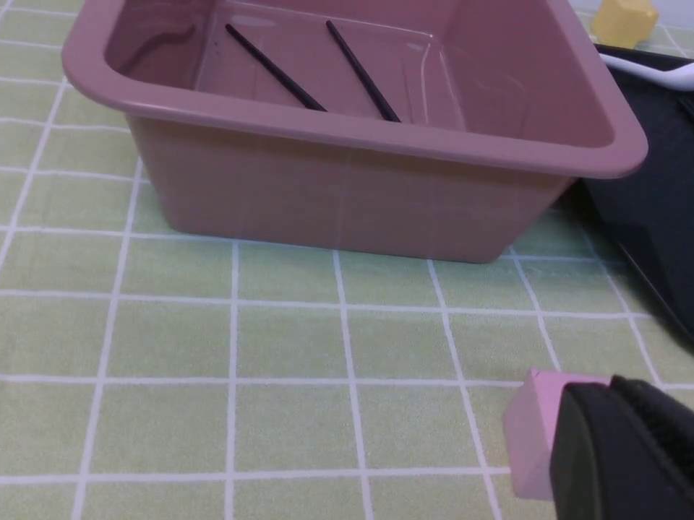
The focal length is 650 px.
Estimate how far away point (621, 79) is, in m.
0.49
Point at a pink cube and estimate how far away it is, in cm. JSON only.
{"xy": [531, 434], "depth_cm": 23.6}
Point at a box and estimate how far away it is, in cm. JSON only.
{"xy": [351, 188], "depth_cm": 26.3}
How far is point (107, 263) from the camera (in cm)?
27.7
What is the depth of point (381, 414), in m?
0.25
